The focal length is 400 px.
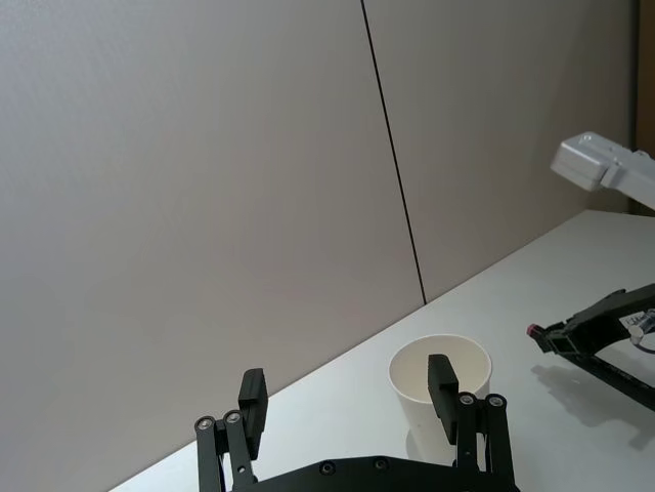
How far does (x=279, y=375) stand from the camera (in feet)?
1.628

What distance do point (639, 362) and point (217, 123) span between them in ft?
1.665

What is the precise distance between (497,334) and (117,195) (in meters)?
0.461

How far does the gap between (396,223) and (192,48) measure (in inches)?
12.62

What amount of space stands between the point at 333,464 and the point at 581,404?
376 mm

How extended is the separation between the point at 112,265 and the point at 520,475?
41.2cm

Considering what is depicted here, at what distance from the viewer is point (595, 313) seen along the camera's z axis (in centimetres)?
32.2

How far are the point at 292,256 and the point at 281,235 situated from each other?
3.0 cm

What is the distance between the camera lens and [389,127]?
51.7cm

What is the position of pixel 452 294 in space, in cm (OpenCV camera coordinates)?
(18.6, 8.3, 60.7)

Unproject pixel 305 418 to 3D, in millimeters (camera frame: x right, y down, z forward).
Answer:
(-26, 199, 447)

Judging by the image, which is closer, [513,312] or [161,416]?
[161,416]

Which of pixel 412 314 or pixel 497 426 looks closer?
pixel 497 426

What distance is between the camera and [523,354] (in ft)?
1.538

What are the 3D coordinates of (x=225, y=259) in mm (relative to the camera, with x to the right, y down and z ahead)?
(-112, 22, 436)

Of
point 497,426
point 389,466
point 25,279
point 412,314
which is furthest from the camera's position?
point 412,314

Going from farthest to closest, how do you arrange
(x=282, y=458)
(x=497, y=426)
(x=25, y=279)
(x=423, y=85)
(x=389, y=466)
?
(x=423, y=85) → (x=282, y=458) → (x=25, y=279) → (x=497, y=426) → (x=389, y=466)

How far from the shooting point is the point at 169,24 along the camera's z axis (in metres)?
0.370

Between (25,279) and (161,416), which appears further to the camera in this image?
(161,416)

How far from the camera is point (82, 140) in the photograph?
351mm

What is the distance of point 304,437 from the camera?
0.424 m

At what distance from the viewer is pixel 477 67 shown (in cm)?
56.6

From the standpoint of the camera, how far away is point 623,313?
0.979 feet
